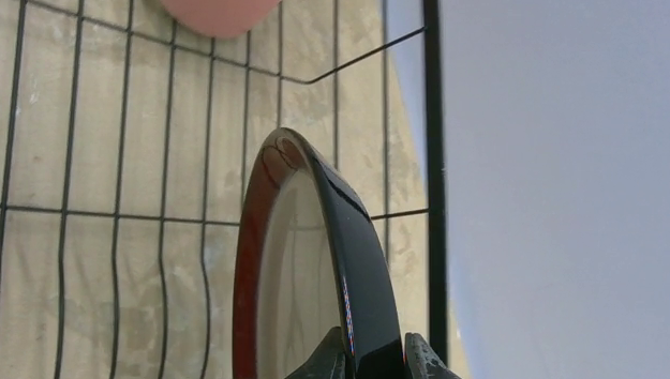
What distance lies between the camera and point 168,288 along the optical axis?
32.0cm

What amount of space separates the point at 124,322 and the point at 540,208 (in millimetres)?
345

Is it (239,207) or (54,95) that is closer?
(54,95)

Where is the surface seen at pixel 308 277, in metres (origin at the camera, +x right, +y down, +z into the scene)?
(-0.011, 0.039, 0.206)

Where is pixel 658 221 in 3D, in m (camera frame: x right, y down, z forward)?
(0.252, 0.024, 0.333)

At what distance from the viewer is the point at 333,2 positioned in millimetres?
449

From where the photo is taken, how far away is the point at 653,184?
1.090 feet

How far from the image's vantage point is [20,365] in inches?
10.57

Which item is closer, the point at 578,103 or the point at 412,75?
the point at 578,103

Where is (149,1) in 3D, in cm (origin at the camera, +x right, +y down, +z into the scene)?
(-12.6, -12.9, 34.4)

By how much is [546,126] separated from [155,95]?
311mm

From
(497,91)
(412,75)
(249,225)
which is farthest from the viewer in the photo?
(412,75)

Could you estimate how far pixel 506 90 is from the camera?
416 millimetres

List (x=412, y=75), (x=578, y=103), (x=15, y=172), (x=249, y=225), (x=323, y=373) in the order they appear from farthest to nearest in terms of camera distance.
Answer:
(x=412, y=75) → (x=578, y=103) → (x=15, y=172) → (x=249, y=225) → (x=323, y=373)

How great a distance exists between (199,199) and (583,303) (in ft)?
1.10

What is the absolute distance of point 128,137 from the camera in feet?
1.06

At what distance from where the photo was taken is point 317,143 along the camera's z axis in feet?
1.35

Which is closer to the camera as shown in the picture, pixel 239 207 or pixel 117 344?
pixel 117 344

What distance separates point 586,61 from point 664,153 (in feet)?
0.31

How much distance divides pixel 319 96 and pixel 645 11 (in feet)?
0.86

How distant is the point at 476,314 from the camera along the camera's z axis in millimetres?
480

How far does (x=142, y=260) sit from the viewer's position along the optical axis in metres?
0.31

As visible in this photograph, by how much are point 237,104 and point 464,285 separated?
295 millimetres
